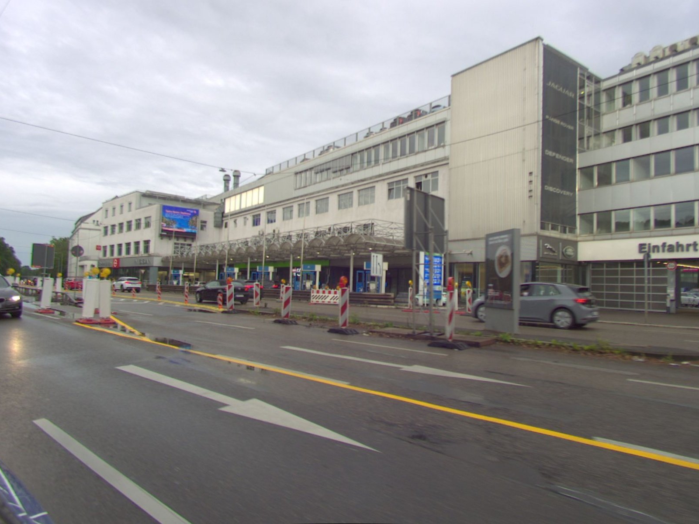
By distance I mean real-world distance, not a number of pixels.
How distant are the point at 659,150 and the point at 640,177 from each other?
1992 mm

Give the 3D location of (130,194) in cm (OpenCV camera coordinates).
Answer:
(-3934, -1172, 7808)

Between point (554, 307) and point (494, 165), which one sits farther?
point (494, 165)

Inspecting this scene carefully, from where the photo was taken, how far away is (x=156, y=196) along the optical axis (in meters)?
78.7

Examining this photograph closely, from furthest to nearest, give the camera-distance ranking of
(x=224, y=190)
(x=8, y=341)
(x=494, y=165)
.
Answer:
1. (x=224, y=190)
2. (x=494, y=165)
3. (x=8, y=341)

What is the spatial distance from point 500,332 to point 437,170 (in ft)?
99.2

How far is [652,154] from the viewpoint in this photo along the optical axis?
30.0 m

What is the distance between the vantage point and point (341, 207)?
49.3 meters

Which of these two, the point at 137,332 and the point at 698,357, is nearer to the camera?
the point at 698,357

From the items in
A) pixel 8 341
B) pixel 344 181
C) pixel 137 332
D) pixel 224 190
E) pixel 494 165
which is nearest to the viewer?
pixel 8 341

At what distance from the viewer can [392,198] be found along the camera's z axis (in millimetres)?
42736

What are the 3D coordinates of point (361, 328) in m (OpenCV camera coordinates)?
(0.34, 1.85, 12.50)

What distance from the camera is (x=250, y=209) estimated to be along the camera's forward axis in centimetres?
6666

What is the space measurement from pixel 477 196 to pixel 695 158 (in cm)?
1493

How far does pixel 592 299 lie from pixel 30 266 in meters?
32.8

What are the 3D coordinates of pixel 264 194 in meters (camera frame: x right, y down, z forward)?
(-12.51, -9.64, 64.00)

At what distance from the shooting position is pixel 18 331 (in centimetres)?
1045

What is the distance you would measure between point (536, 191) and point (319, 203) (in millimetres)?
28033

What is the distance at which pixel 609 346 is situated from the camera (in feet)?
27.9

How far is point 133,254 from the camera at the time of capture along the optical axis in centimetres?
7531

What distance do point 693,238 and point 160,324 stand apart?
102ft

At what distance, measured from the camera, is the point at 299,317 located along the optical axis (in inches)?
600

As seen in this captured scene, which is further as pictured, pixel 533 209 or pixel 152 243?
pixel 152 243
